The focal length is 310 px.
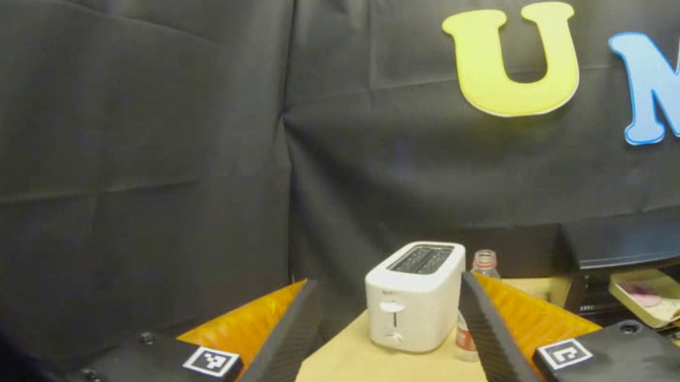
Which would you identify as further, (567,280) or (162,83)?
(162,83)

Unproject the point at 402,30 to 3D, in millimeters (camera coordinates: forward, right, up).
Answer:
(751, 168, 516)

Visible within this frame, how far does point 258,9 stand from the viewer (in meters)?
0.778

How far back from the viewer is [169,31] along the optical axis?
1.853 feet

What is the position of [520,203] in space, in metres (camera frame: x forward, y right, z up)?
(0.639, 0.420, -0.048)

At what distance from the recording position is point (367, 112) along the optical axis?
0.800m

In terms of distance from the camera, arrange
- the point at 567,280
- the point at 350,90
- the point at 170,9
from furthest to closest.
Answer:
the point at 350,90 > the point at 170,9 > the point at 567,280

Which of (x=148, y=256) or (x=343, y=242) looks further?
(x=343, y=242)

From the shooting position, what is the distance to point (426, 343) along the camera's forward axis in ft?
1.491

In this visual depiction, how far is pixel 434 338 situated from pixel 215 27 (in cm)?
94.0

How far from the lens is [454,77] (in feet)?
2.235

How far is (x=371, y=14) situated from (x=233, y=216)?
0.776 metres

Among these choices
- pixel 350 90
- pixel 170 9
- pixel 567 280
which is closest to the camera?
pixel 567 280

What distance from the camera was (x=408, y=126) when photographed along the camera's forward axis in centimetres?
75.2

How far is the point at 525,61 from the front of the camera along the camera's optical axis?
0.588m

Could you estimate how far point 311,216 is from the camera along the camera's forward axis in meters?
0.931

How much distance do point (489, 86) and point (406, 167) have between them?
0.317m

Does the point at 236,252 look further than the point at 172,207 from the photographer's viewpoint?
Yes

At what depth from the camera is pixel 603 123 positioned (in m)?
0.501

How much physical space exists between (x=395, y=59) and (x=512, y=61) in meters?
0.323

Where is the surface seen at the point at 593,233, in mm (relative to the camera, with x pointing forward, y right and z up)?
(403, 434, -109)

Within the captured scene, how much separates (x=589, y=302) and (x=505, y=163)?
16.97 inches

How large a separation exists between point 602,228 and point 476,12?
67.9 cm
